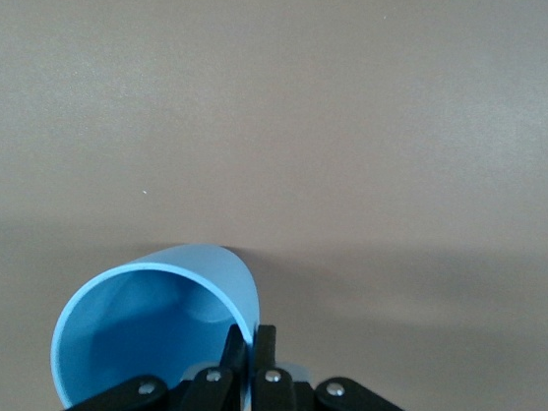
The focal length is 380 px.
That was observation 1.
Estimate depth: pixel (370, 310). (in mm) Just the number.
247

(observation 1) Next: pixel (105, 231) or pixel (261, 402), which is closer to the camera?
pixel (261, 402)

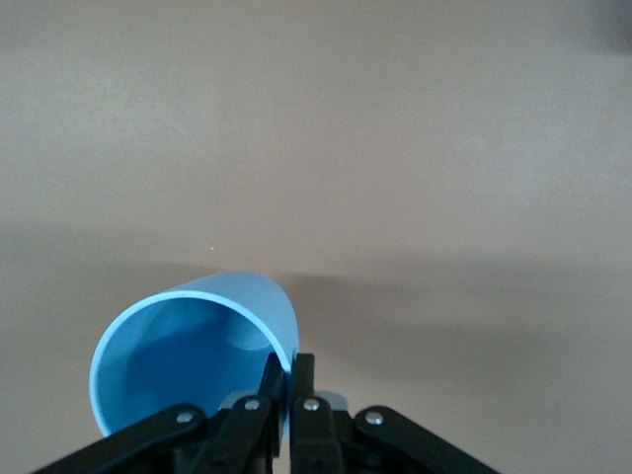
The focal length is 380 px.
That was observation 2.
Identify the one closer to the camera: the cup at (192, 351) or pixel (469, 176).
cup at (192, 351)

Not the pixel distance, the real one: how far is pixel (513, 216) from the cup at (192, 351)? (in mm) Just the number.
255

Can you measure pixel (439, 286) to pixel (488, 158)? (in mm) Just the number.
108

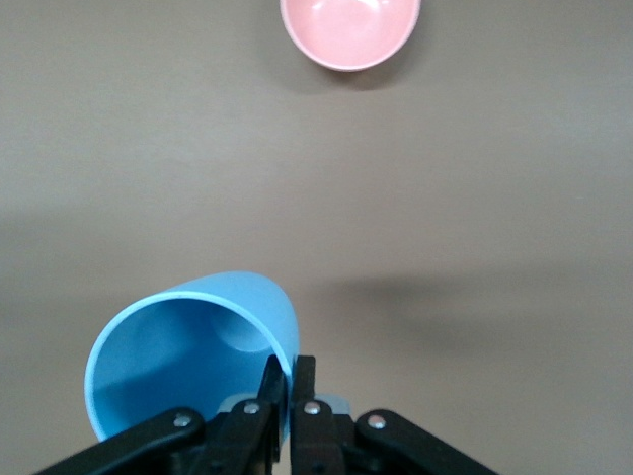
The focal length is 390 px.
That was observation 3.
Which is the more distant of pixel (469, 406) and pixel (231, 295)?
pixel (469, 406)

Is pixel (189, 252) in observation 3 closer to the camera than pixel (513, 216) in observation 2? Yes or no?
no

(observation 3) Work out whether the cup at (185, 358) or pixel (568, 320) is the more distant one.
pixel (568, 320)

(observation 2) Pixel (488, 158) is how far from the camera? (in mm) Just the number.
295

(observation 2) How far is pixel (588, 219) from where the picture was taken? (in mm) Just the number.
303

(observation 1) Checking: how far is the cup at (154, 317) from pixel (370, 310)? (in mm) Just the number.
134

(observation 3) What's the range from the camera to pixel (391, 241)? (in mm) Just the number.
465

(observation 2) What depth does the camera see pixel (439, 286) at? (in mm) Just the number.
311

